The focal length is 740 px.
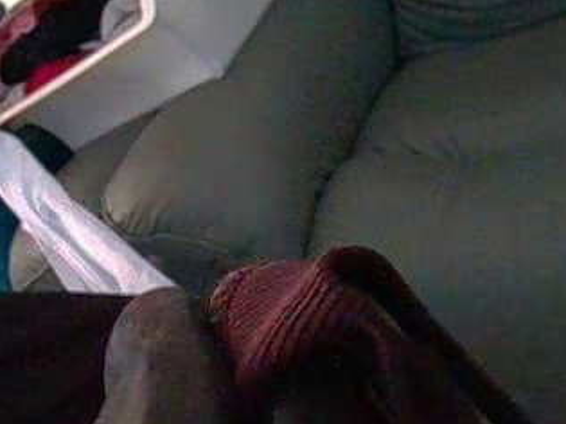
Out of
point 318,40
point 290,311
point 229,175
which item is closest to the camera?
point 290,311

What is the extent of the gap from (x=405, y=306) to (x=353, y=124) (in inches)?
32.89

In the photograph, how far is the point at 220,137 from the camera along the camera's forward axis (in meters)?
0.80

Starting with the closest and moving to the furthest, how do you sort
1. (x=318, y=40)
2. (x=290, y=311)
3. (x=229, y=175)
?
(x=290, y=311) → (x=229, y=175) → (x=318, y=40)

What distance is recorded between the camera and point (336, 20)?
980 millimetres

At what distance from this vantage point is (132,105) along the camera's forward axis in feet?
3.04

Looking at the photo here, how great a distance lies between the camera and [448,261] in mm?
685

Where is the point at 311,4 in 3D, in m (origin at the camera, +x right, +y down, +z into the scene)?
(0.034, -0.270, 0.995)

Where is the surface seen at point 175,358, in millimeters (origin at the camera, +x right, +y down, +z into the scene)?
(-10, 14, 67)

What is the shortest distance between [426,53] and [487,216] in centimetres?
40.5

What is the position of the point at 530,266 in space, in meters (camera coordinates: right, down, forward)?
(0.207, 0.048, 0.645)

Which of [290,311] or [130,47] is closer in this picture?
[290,311]

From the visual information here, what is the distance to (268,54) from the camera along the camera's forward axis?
91.1 centimetres

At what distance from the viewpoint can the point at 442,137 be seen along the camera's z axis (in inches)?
32.93

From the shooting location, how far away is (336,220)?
76.4 cm

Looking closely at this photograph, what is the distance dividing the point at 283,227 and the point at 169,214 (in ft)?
0.39

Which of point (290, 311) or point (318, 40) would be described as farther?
point (318, 40)

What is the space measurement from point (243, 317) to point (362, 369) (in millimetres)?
14

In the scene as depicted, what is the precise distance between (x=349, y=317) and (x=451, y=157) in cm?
75.9

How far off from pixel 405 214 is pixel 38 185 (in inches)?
14.59

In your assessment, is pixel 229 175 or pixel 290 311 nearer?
pixel 290 311

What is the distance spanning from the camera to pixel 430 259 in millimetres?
694

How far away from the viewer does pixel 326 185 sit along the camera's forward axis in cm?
81.1
